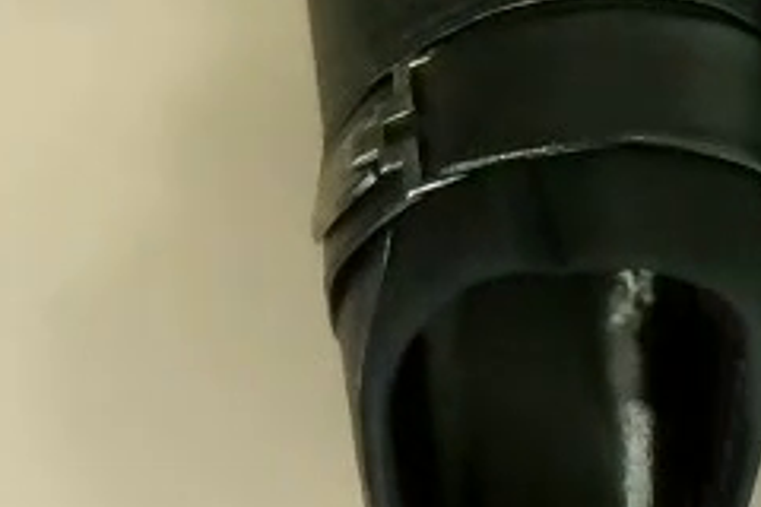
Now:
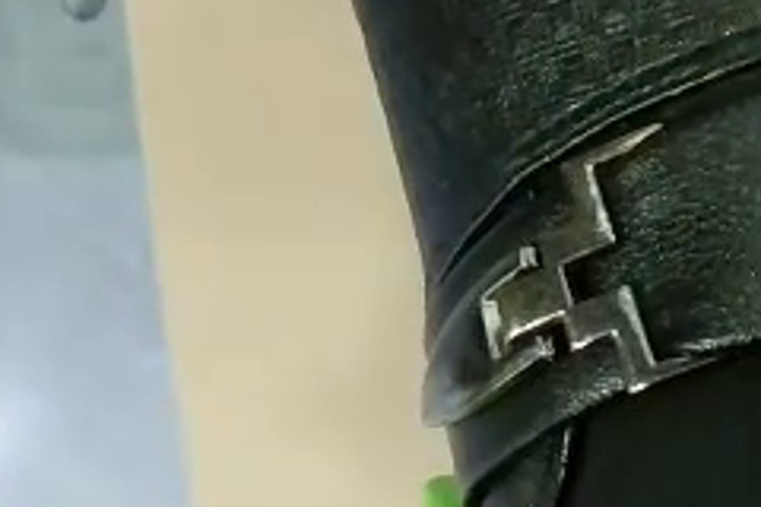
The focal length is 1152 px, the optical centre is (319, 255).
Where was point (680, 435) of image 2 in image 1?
on the gripper
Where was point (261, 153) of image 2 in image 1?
out of view
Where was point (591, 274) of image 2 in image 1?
on the gripper
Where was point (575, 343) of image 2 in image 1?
on the gripper
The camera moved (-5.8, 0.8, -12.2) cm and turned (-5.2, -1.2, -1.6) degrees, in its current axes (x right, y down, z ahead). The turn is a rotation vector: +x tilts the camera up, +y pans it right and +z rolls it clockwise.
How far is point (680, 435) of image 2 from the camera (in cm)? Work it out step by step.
Same point in image 1: it moves with the camera, so can't triangulate
Depth ≈ 10.0 cm
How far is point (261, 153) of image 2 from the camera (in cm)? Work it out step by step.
Same point in image 1: out of view, so can't triangulate
Depth ≈ 39.6 cm
